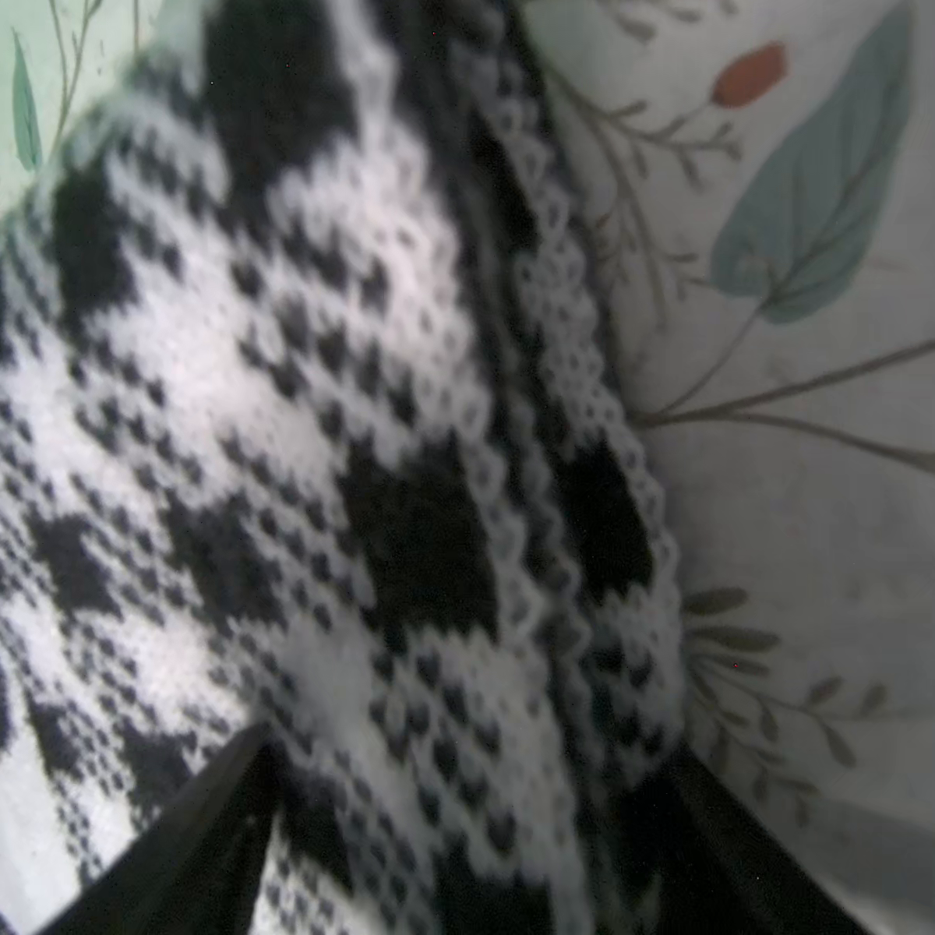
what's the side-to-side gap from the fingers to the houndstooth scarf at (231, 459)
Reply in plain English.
I'd say 3.2 centimeters to the left.

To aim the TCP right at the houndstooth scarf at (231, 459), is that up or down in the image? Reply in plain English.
It has to go up to point at the houndstooth scarf at (231, 459).

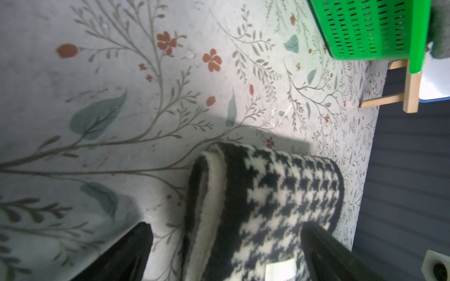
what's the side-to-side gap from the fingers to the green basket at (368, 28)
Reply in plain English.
I'd say 16.7 centimeters to the right.

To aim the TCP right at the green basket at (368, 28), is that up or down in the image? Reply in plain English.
It has to go up to point at the green basket at (368, 28).

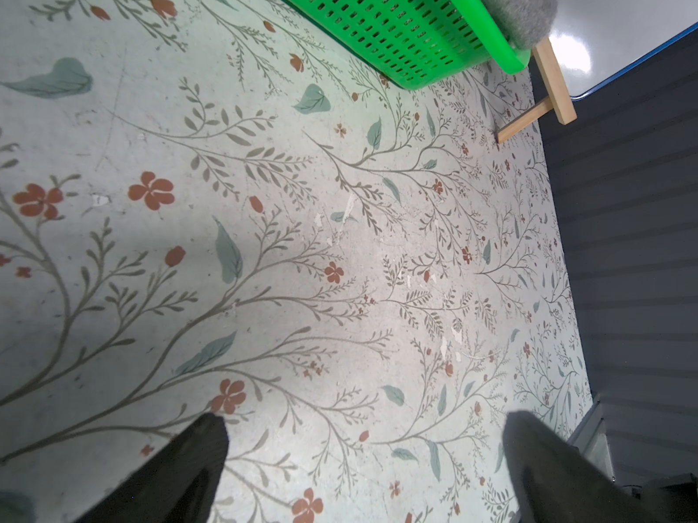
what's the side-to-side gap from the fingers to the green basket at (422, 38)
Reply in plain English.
I'd say 4.4 centimeters to the right.

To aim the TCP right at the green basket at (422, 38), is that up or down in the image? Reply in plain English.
It has to go up to point at the green basket at (422, 38).

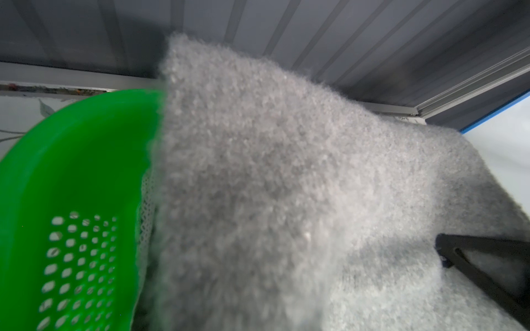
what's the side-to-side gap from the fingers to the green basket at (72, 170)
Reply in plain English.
I'd say 10.5 centimeters to the left.

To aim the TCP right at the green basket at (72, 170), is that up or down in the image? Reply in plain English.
It has to go up to point at the green basket at (72, 170).

